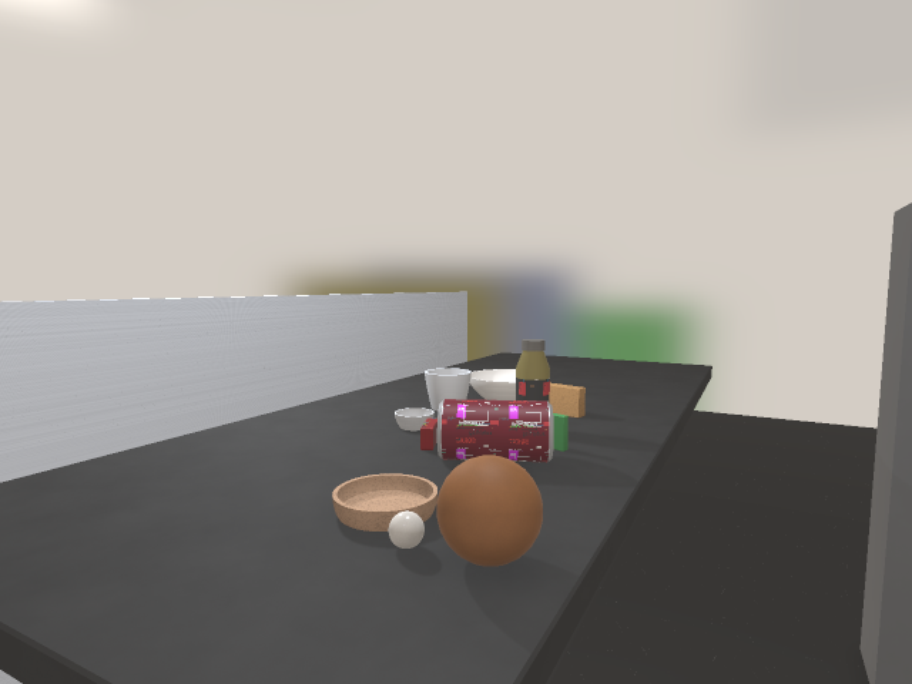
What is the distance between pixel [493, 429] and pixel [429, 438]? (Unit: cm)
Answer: Approx. 10 cm
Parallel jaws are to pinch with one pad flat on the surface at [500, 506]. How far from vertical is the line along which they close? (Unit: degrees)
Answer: Approx. 65°
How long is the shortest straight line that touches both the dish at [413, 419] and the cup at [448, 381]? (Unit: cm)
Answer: Approx. 7 cm
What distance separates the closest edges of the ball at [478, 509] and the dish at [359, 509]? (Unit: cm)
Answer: Approx. 4 cm
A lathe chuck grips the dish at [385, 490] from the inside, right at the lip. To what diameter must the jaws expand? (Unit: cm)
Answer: Approx. 8 cm
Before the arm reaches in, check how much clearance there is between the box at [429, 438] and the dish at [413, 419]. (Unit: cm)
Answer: Approx. 3 cm
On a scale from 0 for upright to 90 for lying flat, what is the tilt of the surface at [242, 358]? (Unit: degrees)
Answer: Approx. 0°
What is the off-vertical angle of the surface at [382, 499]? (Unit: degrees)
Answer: Approx. 90°
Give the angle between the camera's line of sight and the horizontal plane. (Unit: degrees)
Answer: Approx. 6°
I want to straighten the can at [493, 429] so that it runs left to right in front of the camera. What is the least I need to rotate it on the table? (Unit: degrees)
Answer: Approx. 5°
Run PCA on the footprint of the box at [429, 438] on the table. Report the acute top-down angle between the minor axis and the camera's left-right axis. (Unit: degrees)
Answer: Approx. 6°
